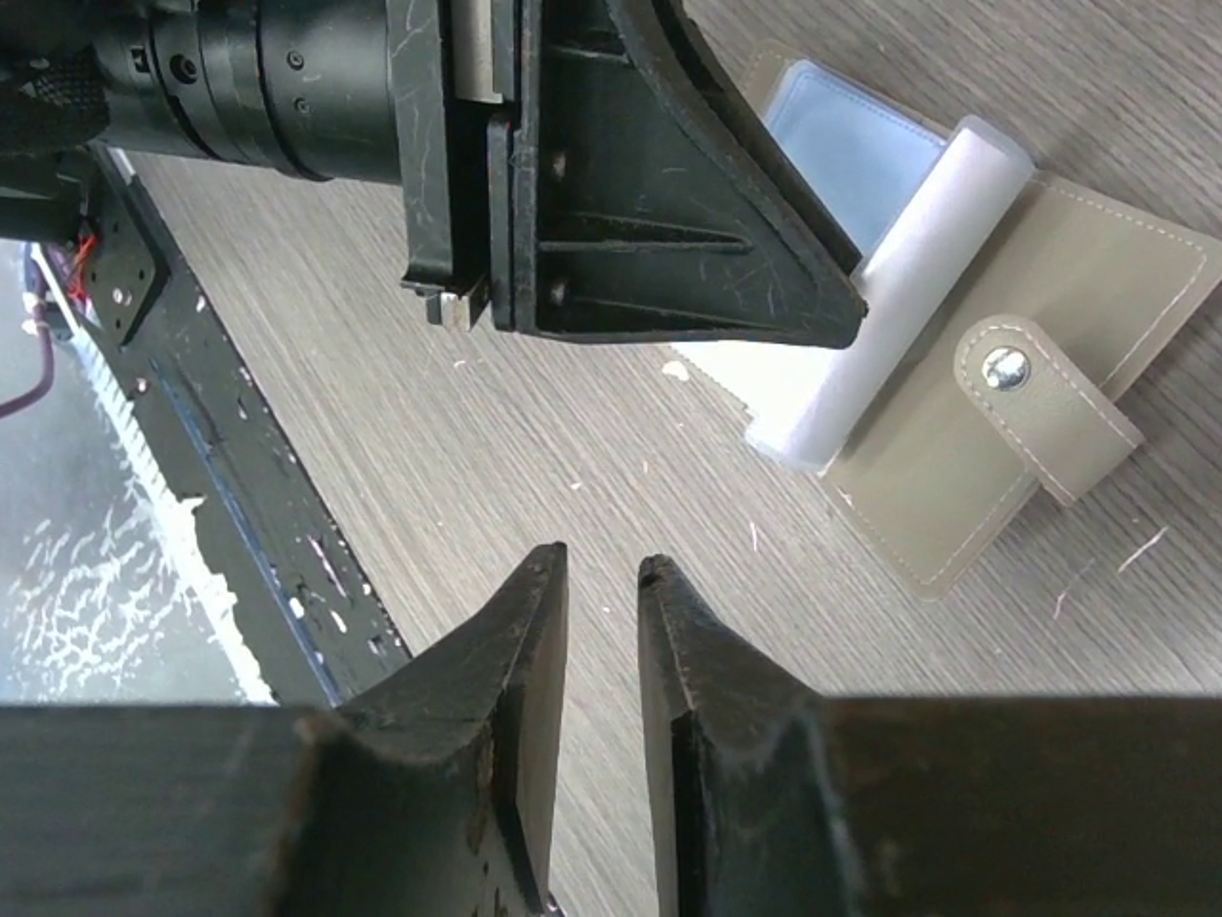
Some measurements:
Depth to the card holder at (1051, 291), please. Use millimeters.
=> About 207 mm
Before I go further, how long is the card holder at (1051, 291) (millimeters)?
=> About 109 mm
